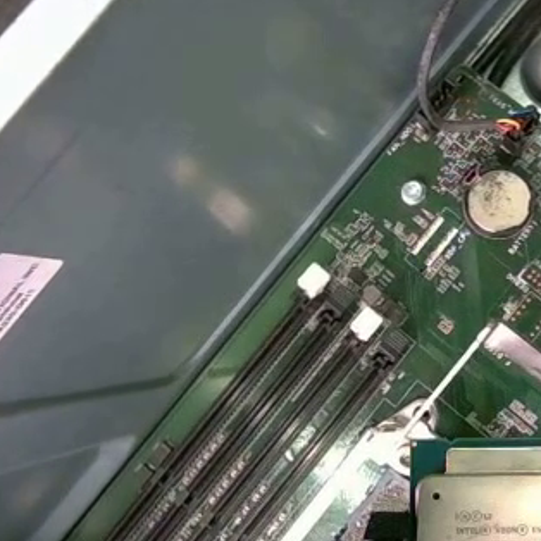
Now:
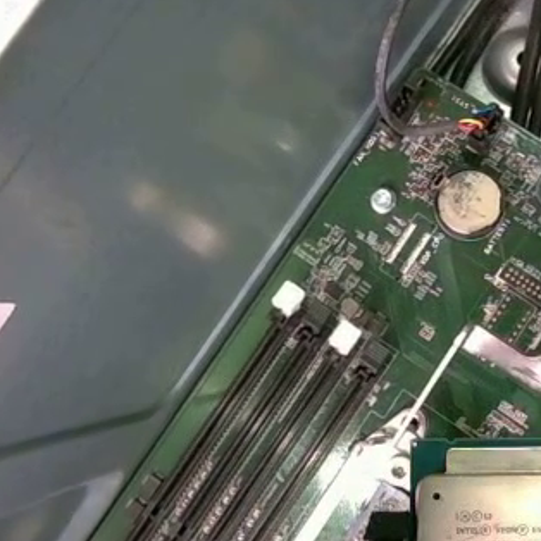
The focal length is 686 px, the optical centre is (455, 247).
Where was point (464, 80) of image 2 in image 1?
[501, 80]
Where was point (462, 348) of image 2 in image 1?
[483, 344]
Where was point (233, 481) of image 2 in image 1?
[242, 455]
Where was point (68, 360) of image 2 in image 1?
[101, 321]
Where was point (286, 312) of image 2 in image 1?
[310, 294]
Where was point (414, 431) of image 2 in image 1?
[426, 422]
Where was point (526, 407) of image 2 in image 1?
[537, 408]
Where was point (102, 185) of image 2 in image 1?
[157, 152]
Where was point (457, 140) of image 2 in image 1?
[491, 139]
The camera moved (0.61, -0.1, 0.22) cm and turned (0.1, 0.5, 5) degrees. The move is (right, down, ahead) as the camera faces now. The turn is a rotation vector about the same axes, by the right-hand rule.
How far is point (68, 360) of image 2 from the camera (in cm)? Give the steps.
Same point in image 1: (101, 321)
Lens distortion: too large to triangulate
Depth by eye ≈ 14.2 cm
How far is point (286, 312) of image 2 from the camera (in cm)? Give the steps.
Same point in image 1: (310, 294)
Lens distortion: small
With the camera's turn undone = (310, 294) rotated by (-0.1, -0.5, -5) degrees = (308, 308)
Shift in x = 308 − 286 = 22 px
Pixels from centre = 308 − 455 = -147 px
Depth = (focal length × move right − pixels from centre × move ahead) / shift = (686 × 0.61 − (-147) × 0.22) / 22 = (418.46 − (-32.34)) / 22 = 450.8 / 22 = 20.5 cm
